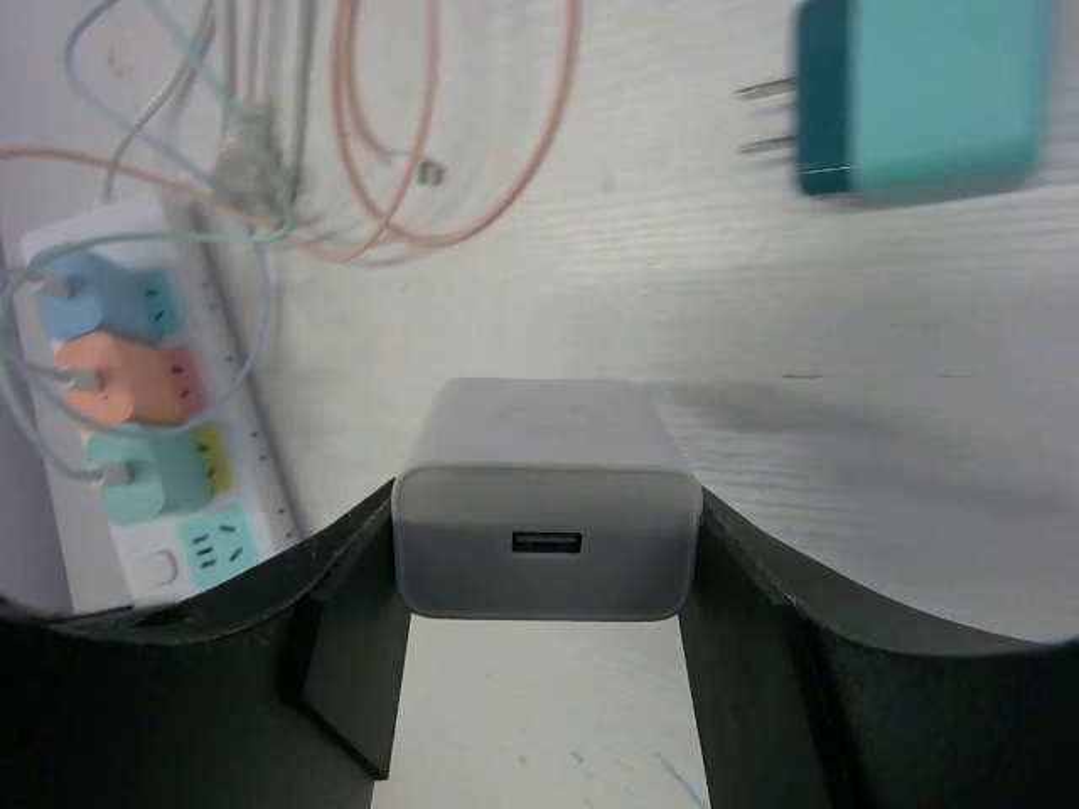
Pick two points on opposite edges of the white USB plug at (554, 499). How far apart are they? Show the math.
Real size ≈ 5.2 cm
Opposite edges: (393, 497), (702, 502)
Apparent size = √((702 − 393)² + (502 − 497)²) = 309 px
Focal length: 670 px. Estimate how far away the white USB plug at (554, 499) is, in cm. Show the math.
Distance from the camera = focal length × real size ÷ apparent size = 670 × 5.2 ÷ 309 = 11.3 cm
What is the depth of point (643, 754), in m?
0.231
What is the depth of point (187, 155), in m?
0.347
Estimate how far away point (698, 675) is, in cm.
11.8
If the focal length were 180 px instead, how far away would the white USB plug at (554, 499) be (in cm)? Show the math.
Distance from the camera = focal length × real size ÷ apparent size = 180 × 5.2 ÷ 309 = 3.0 cm
